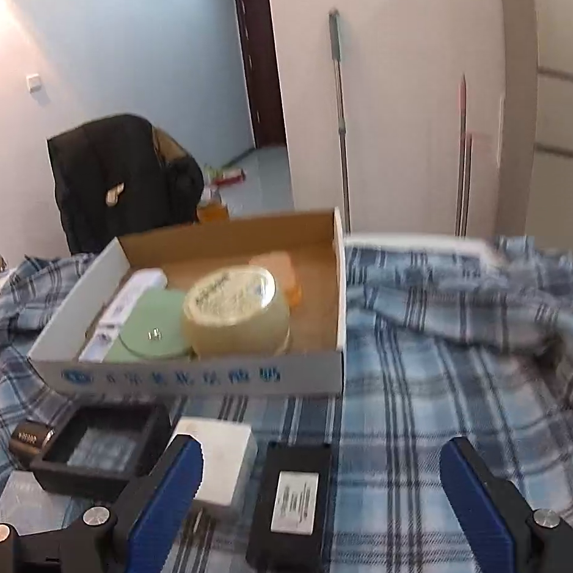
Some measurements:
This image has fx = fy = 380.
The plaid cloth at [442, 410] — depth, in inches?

Approximately 8.4 inches

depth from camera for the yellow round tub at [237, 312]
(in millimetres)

Approximately 222 millimetres

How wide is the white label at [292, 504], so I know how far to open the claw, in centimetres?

Approximately 1.9 centimetres

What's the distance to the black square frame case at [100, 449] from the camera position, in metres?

Approximately 0.206 metres

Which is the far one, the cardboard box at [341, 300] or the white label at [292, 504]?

The cardboard box

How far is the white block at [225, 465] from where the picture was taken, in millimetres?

Approximately 176 millimetres

